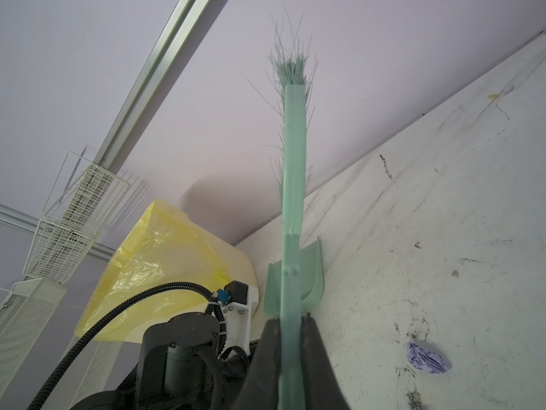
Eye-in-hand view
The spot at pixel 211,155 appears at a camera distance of 53.9 cm.
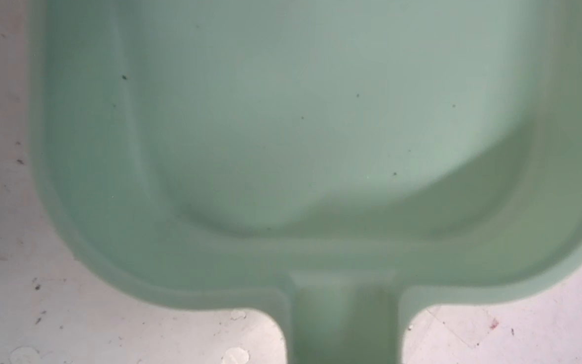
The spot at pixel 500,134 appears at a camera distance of 9.3 cm.
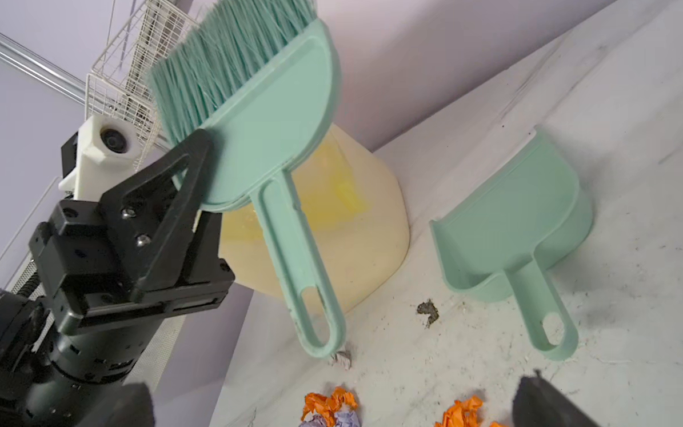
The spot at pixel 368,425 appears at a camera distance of 41.1 cm.
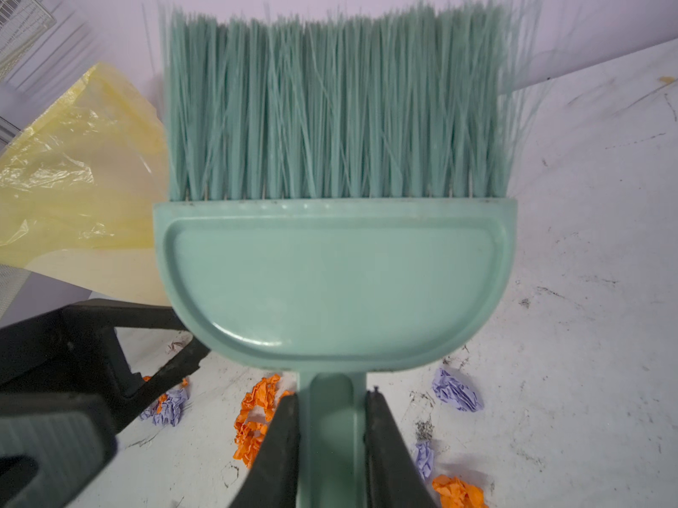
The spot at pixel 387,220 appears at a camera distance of 9.2 cm.
